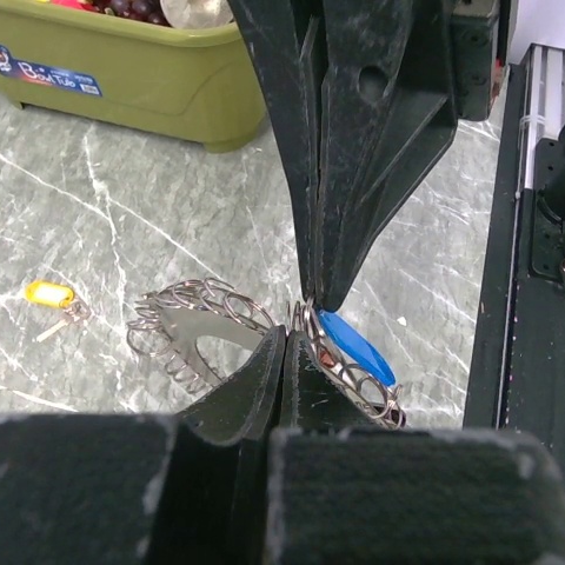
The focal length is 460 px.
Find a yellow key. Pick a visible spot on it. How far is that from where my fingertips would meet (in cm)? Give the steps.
Where the fingertips would meet: pixel (289, 340), depth ~ 14.9 cm
Yellow key: pixel (44, 293), depth ~ 44.7 cm
Forward = object depth - fingertip depth = 44.7 - 14.9 = 29.8 cm
Right of the fingertips ~ -25.2 cm
Down from the fingertips ~ -1.0 cm
Distance = sqrt(forward**2 + right**2 + down**2) = sqrt(29.8**2 + (-25.2)**2 + (-1.0)**2) = 39.0 cm
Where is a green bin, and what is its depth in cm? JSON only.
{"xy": [180, 82], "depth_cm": 43.5}
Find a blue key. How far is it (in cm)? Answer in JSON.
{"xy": [345, 336], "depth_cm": 17.0}
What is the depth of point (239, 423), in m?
0.076
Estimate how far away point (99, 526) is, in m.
0.029
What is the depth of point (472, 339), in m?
0.450
